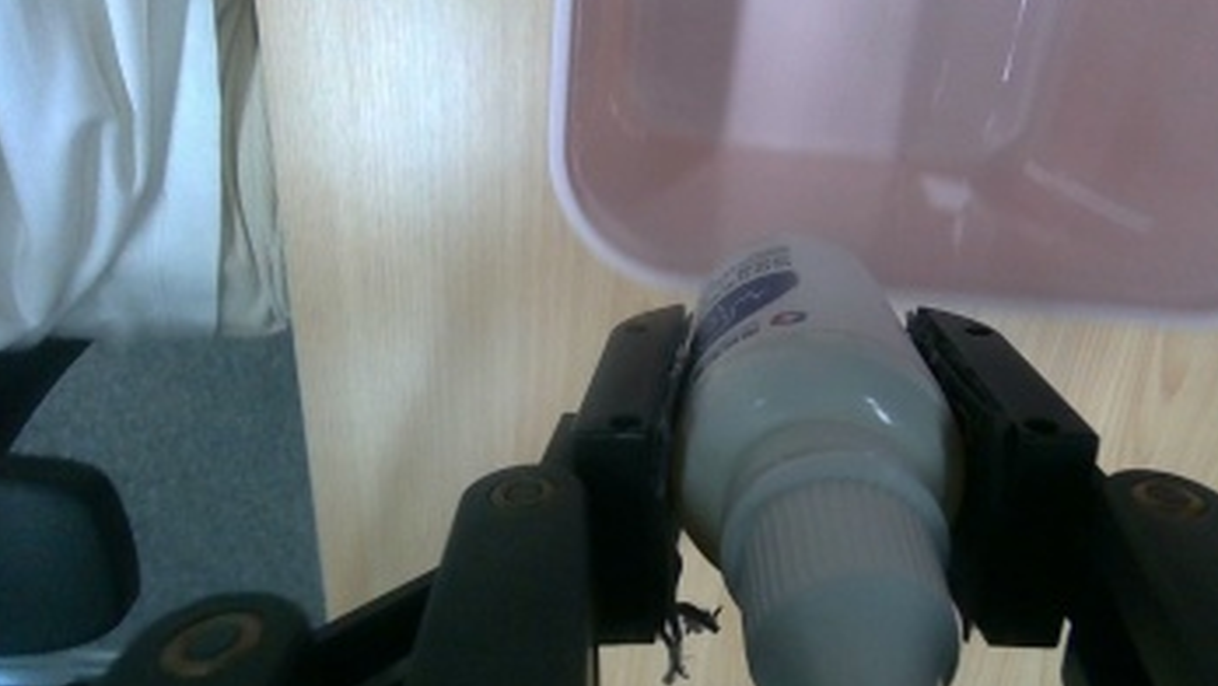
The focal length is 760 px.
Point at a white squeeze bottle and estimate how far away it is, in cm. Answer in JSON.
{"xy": [820, 449], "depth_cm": 7.1}
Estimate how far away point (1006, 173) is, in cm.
27.3
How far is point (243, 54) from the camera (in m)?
0.264
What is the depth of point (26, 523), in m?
0.292
